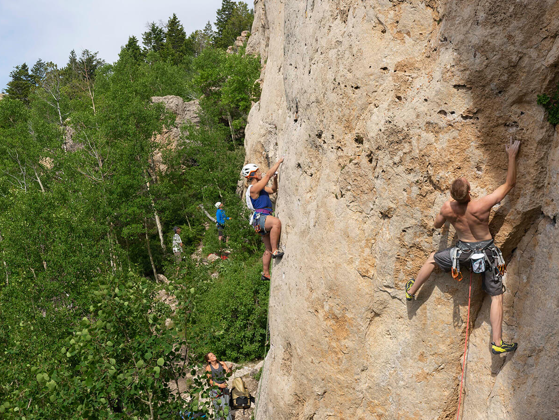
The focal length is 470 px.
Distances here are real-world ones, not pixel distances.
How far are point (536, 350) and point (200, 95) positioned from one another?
3764cm

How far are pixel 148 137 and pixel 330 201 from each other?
26.7 m

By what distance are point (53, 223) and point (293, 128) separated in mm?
19819

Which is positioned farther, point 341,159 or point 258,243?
point 258,243

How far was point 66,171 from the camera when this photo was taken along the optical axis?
30153mm

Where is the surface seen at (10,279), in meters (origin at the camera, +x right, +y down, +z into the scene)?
(-13.61, 3.53, 23.67)

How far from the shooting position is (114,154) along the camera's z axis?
1206 inches

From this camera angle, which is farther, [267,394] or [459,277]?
[267,394]

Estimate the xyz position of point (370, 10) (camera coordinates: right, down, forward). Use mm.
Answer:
(1361, -2968, 6966)

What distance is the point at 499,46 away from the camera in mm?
5721

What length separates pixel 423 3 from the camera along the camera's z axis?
21.1 ft

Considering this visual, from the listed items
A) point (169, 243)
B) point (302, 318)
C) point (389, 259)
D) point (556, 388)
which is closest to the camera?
point (556, 388)

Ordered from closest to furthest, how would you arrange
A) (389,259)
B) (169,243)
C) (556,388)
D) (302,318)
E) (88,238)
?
(556,388)
(389,259)
(302,318)
(88,238)
(169,243)

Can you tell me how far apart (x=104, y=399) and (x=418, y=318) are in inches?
183

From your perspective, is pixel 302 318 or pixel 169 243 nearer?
pixel 302 318

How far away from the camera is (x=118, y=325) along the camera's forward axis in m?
6.79

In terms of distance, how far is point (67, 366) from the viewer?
7.38 meters

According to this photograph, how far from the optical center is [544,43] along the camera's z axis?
5517 millimetres

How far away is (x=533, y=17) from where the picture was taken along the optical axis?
5.52 metres

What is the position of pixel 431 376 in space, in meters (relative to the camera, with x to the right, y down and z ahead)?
(2.17, 2.38, 6.67)

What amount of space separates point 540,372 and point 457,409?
165 cm

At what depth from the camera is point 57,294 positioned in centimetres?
2324

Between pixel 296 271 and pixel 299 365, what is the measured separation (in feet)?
5.48
